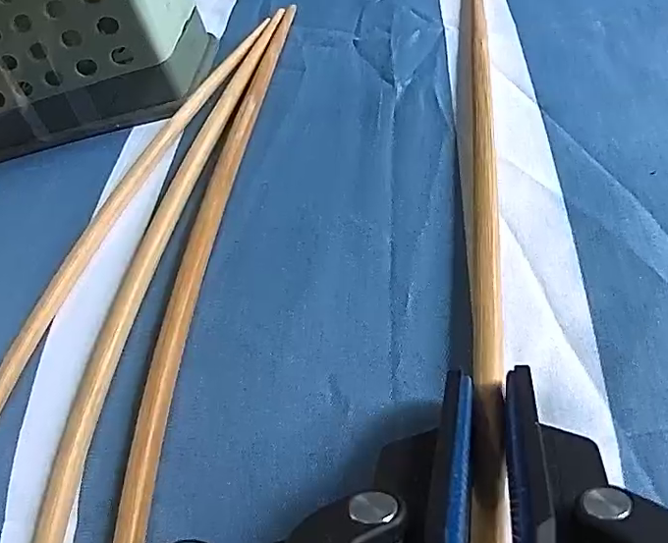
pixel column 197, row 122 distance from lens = 22.0 centimeters.
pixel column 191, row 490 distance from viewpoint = 13.1 centimeters.
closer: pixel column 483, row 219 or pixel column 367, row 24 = Pixel column 483, row 219.
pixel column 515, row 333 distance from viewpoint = 13.3 centimeters.
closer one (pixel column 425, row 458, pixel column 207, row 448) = Pixel column 425, row 458.
